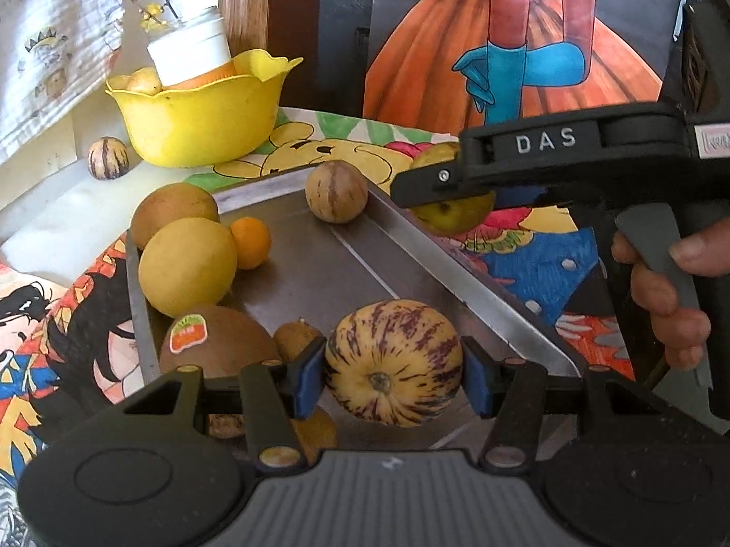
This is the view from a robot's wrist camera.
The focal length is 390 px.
To check whether a tray fits between them, you run a ruler from the round striped melon at 394,361 toward the small orange fruit at 249,242. Which way in the picture does it point, right or left? -> Left
If the camera's far clipping plane were pulled steadily inward, which of the sticker at 189,334 or the small orange fruit at 249,242 would get clipped first? -> The small orange fruit
Using a heat-style depth colormap where near is light and far is dark, would the small orange fruit at 249,242 or the round striped melon at 394,361 be the darker patch? Answer the round striped melon at 394,361 or the small orange fruit at 249,242. -> The small orange fruit
Which way should the sticker at 189,334 slide to get farther from the centre of the photo, right or left? -> Left
To keep a tool well away from the round striped melon at 394,361, on which side of the sticker at 189,334 should it wait, right or left in the image? -> Left
